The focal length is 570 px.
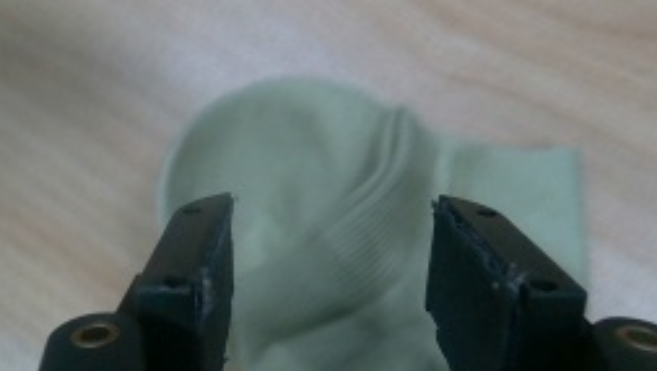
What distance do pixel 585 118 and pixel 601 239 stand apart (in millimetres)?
34

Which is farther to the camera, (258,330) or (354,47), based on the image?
(354,47)

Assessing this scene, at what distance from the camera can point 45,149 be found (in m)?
0.15

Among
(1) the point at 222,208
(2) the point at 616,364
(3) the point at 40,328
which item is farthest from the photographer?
(3) the point at 40,328

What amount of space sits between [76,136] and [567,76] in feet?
0.45

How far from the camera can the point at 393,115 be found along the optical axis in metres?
0.16

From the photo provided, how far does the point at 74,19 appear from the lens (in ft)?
0.56

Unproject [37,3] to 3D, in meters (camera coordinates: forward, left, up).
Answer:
(0.172, 0.091, 0.057)

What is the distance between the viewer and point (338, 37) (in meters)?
0.17

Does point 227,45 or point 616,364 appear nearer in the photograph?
point 616,364

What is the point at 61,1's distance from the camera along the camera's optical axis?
0.566ft

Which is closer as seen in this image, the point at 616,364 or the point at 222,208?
the point at 616,364

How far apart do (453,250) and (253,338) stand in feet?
0.21

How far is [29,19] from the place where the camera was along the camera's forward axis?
6.70 inches

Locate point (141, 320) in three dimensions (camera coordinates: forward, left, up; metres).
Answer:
(0.068, 0.023, -0.017)

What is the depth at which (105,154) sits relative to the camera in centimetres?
15.4

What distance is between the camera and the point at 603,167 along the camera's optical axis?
6.07 inches

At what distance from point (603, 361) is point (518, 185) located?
89 millimetres

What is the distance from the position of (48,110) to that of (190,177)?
49 mm

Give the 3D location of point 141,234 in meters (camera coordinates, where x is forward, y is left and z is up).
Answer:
(0.146, 0.050, -0.013)

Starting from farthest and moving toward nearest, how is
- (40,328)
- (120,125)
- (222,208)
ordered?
(120,125) → (40,328) → (222,208)

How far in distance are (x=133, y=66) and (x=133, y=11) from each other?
0.064ft

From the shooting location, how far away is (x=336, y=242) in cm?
14.6
